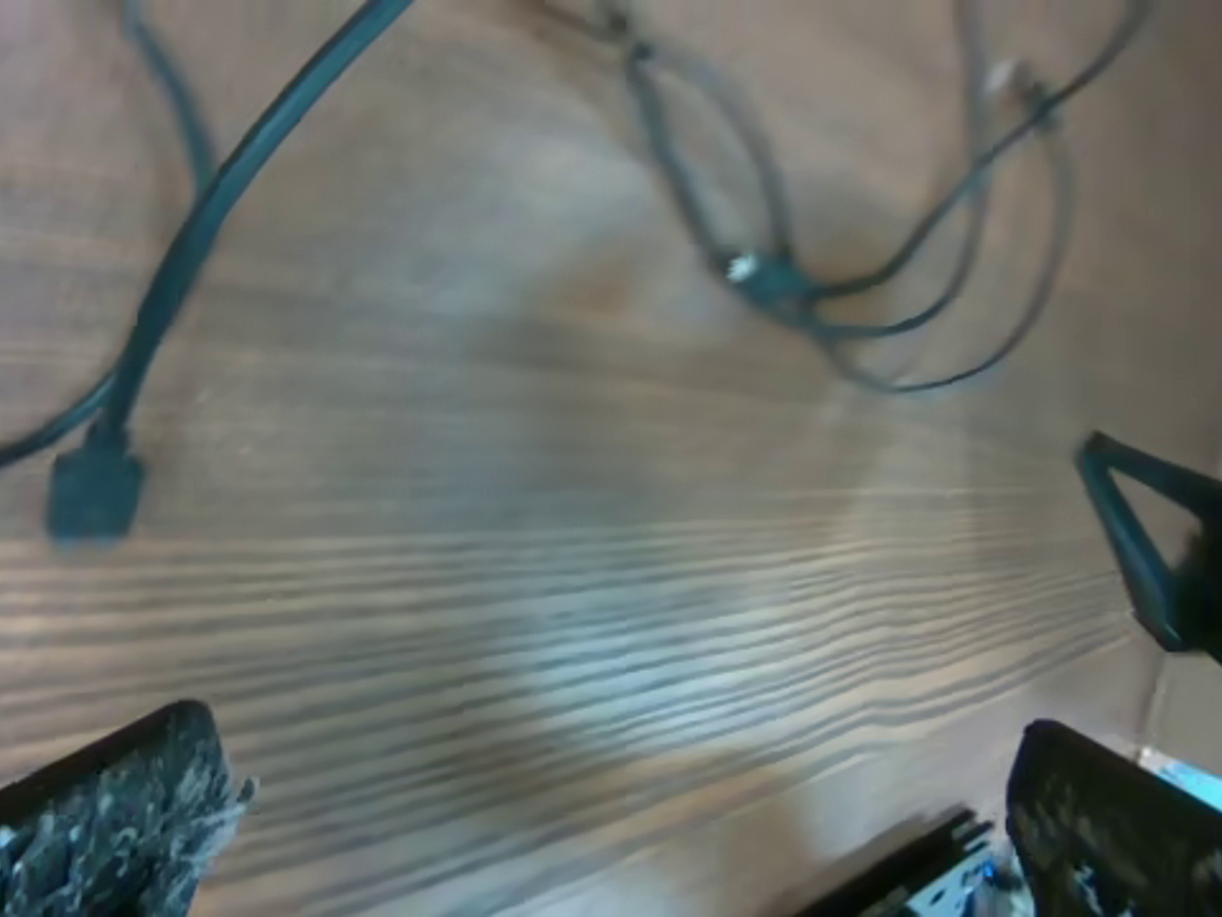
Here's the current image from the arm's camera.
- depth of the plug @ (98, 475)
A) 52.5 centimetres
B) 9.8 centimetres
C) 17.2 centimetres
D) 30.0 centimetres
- C
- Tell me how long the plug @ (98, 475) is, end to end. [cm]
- 2.2 centimetres
